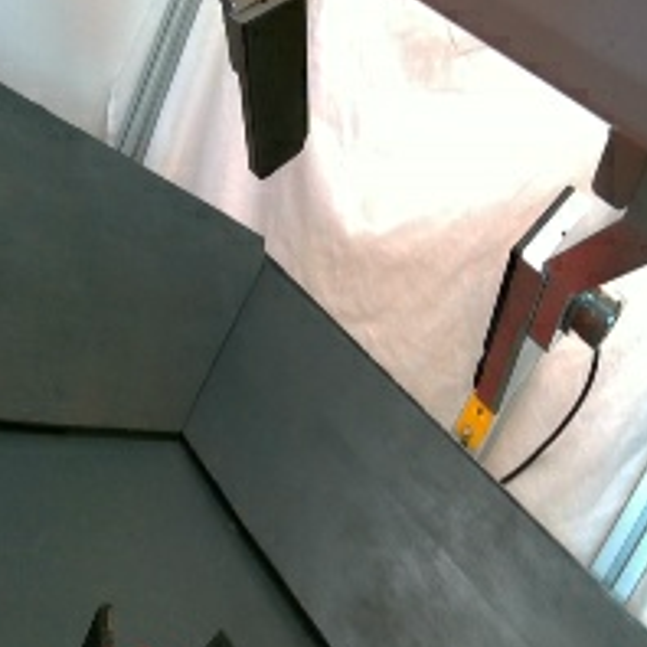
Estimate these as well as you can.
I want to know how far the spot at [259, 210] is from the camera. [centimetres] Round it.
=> 82 centimetres or so.
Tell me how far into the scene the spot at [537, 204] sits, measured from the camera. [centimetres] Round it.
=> Around 58 centimetres.
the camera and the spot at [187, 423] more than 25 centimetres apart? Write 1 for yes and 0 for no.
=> 1
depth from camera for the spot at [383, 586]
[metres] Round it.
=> About 0.43 metres.
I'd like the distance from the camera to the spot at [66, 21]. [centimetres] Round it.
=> Close to 92 centimetres.
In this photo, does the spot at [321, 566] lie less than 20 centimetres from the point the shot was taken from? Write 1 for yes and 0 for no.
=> 0
